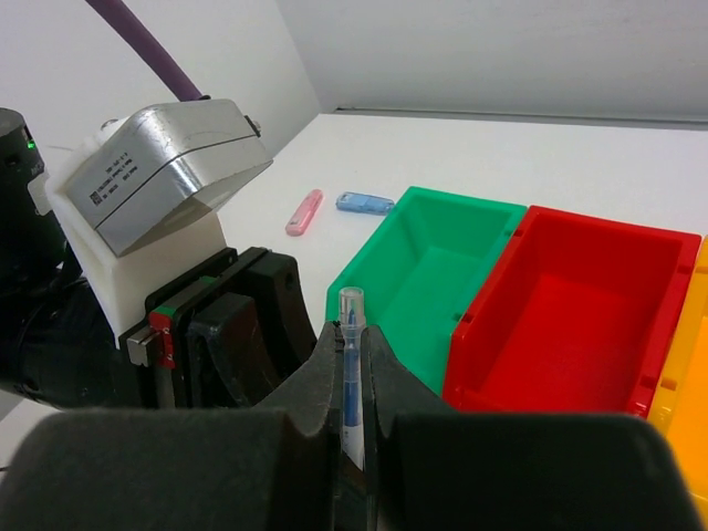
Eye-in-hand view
how far away is the point at (x=672, y=331) from the camera in this shot
In centimeters, please. Answer: Roughly 25.8 cm
what's the real distance the point at (x=125, y=384) to the point at (x=456, y=148)
In centimeters, please. Answer: Roughly 53.6 cm
need distance the point at (x=30, y=73) to the point at (x=544, y=211)
In centimeters, please. Answer: Roughly 63.8 cm
Depth of the point at (x=125, y=384) from the viewer (centimeters)? Answer: Roughly 13.6 cm
Of the point at (x=40, y=357) and the point at (x=544, y=211), which lies nearer to the camera? Answer: The point at (x=40, y=357)
Camera-to-point at (x=456, y=148) range (centimeters)? Answer: Roughly 58.9 cm
Let me know the depth of the point at (x=30, y=73). In centimeters, please. Answer: Roughly 55.0 cm
